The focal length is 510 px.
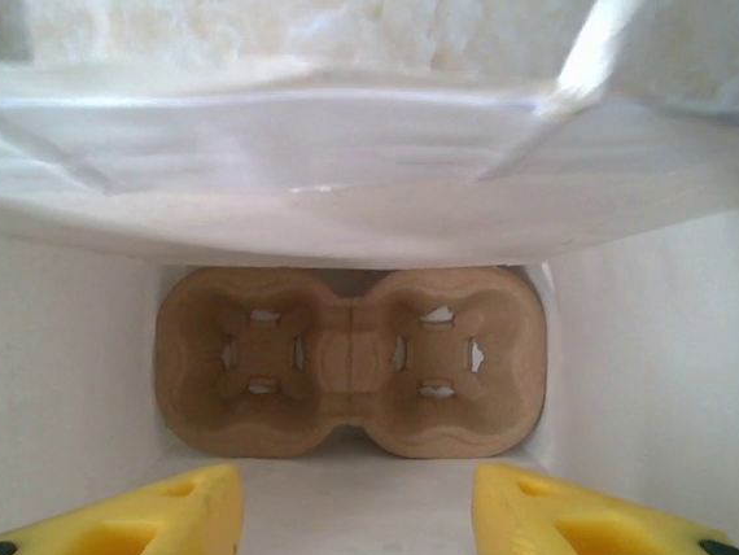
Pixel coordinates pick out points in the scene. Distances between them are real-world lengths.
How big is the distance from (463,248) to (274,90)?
0.152m

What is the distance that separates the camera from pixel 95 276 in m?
0.211

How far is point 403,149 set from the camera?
83 mm

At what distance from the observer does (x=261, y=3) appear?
0.331 m

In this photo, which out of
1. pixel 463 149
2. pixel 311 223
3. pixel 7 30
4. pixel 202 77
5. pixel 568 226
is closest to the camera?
pixel 202 77

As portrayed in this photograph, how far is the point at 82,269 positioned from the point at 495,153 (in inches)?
7.06

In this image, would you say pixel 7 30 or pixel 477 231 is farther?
pixel 7 30

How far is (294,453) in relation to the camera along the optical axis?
0.274m

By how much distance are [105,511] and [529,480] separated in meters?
0.064

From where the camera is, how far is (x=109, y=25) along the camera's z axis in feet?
1.078

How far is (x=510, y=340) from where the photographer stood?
29.2cm

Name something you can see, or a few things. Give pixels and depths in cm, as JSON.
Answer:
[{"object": "cardboard carrier", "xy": [351, 362], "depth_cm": 28.4}]

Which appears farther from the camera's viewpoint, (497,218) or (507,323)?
(507,323)

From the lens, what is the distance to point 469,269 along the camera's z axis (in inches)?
11.08

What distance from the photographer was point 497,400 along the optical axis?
30.0 cm

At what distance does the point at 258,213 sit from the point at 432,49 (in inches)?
9.88

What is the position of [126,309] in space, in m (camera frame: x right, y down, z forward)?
(-0.117, 0.015, 0.240)

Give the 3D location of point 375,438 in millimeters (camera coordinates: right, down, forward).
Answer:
(3, 88, 276)
